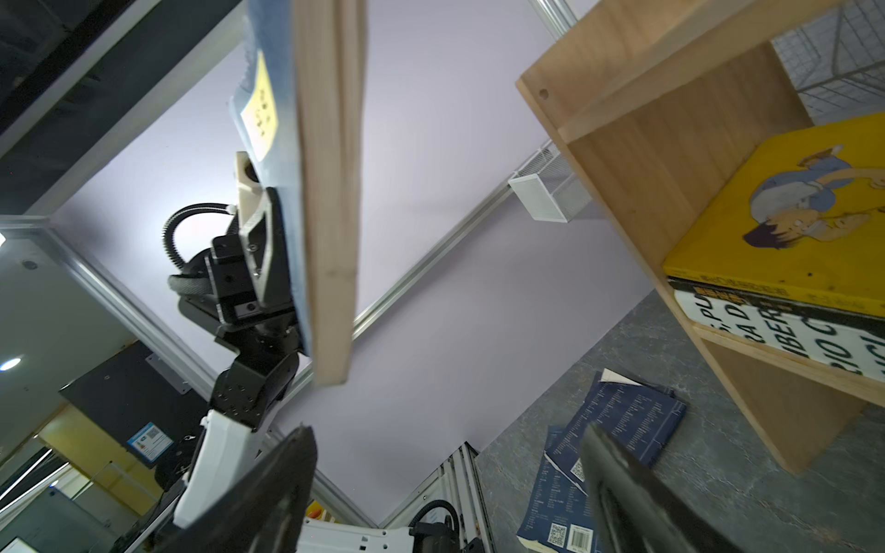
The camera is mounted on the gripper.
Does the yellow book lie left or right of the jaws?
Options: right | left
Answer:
right
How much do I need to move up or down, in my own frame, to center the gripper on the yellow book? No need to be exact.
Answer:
up: 0.01 meters
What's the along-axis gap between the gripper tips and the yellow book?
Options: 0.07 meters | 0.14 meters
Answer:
0.14 meters
